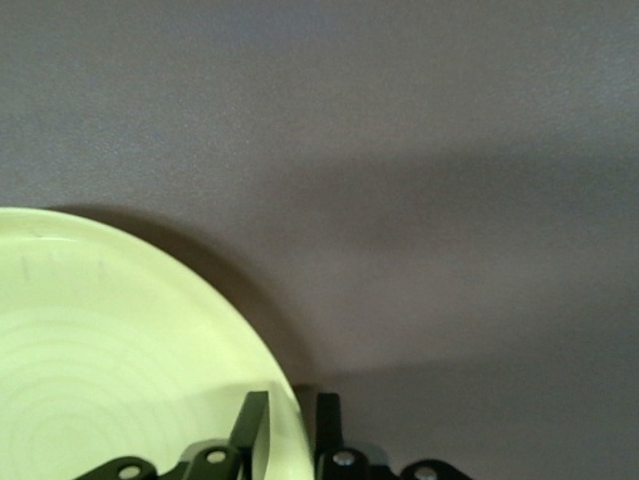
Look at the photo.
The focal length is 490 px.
How far back from the lens is the yellow plate at (74, 383)?
Answer:
15.6 cm or so.
Quick one: depth of the surface at (288, 398)?
Answer:
14.7 cm.
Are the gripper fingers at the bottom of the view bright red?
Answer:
No, the gripper fingers are black.
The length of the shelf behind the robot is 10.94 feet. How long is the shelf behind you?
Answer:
The shelf behind me is 10.94 feet long.
Distance from the surface at (434, 117) to the surface at (152, 16)?
Answer:
~9.3 cm
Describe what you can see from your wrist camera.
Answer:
A pale yellow-green plate sits at the lower left on a plain grey surface, with soft shadows falling across the surface. My two black gripper fingers are at the bottom, on either side of the plate's rim.
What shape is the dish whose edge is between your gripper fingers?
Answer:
It is round, though only part of it is in view.
